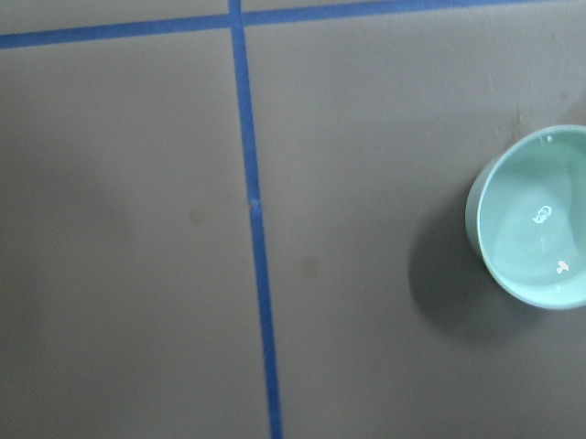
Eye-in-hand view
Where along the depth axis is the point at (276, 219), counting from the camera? 0.294 m
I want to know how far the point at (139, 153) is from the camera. 0.287 m
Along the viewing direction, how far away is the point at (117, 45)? 0.282 m
